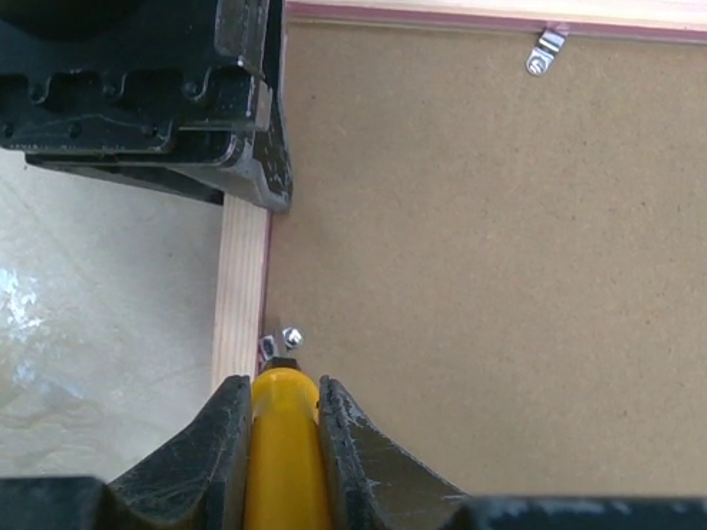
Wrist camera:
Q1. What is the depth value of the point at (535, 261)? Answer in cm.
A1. About 22.7 cm.

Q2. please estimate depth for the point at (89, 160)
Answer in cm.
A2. About 14.6 cm.

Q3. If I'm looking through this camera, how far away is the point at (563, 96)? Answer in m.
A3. About 0.230 m.

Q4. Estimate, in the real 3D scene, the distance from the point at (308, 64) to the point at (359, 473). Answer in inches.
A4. About 6.8 in.

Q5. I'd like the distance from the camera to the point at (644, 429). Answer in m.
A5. About 0.228 m.

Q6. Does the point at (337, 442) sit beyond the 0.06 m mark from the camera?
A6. Yes.

